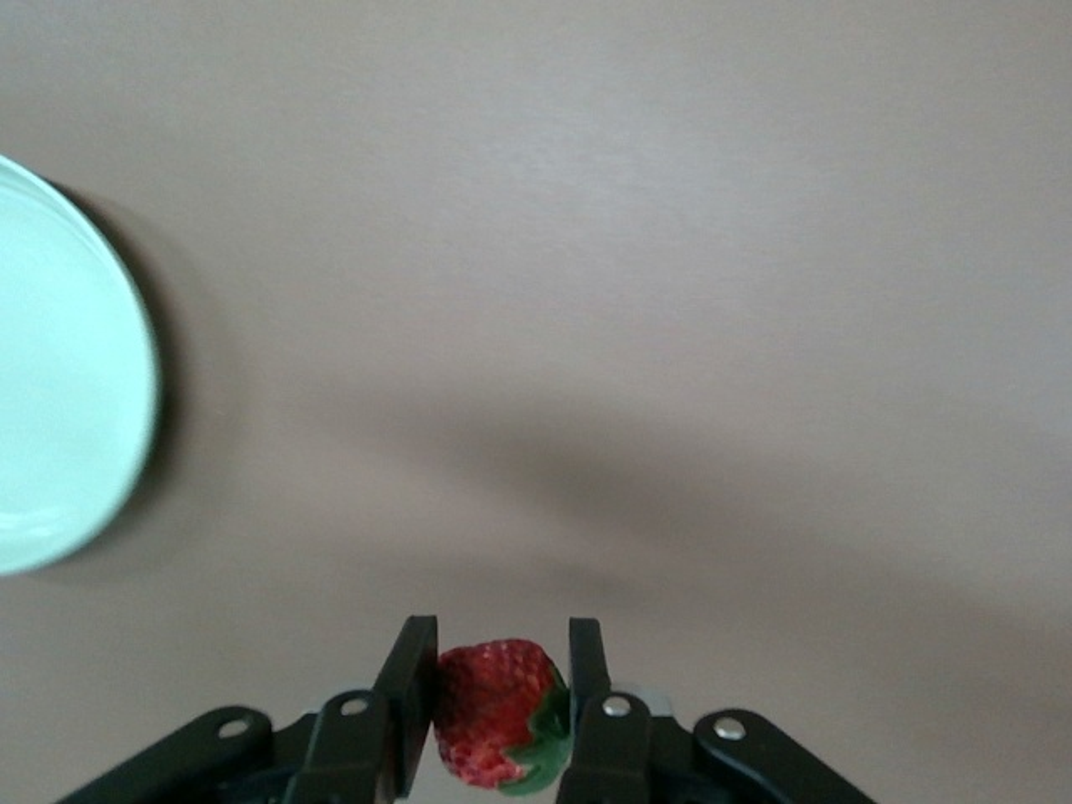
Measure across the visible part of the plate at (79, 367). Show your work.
Actual size ~ 15.1 cm
Opposite edges: (80, 211), (80, 546)
Size in pixels = 546 - 211 = 335 px
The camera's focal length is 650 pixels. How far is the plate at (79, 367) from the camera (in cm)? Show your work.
Depth = focal length * actual size / size in pixels = 650 * 15.1 / 335 = 29.3 cm
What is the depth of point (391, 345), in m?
0.295
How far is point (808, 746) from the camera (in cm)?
31.3
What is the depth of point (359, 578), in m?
0.317
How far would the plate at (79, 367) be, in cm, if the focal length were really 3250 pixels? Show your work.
Depth = focal length * actual size / size in pixels = 3250 * 15.1 / 335 = 146.5 cm
